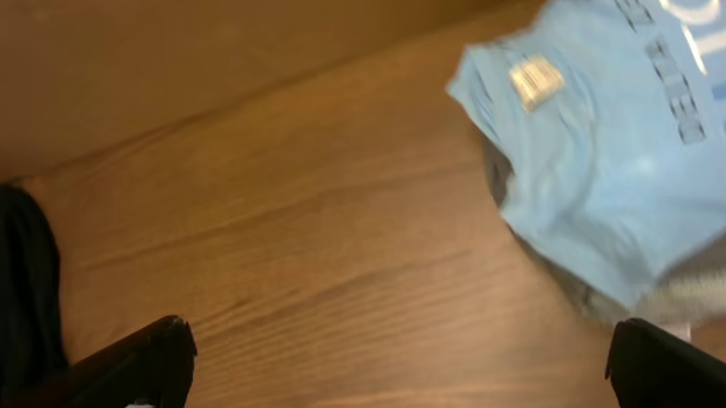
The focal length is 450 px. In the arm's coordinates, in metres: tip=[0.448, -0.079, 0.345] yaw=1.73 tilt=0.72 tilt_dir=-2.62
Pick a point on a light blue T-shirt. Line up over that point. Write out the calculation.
Light blue T-shirt: pixel (639, 101)
Where the gripper would land: (514, 299)
Gap right in the image ~ 0.100 m
Gap up in the image ~ 0.136 m
Image right, in the arm's axes = (cos(yaw), sin(yaw)) = (cos(1.73), sin(1.73)) = (-0.159, 0.987)
Image up, in the arm's axes = (-sin(yaw), cos(yaw)) = (-0.987, -0.159)
Move = gap right * image right + gap up * image up = 0.100 * (-0.159, 0.987) + 0.136 * (-0.987, -0.159) = (-0.150, 0.077) m
New position = tip + move = (0.448, -0.079) + (-0.150, 0.077) = (0.298, -0.002) m
Length of the move = sqrt((-0.150)**2 + 0.077**2) = 0.169 m
Lined up to begin with (within 0.02 m)? 0.169 >= 0.02, so no
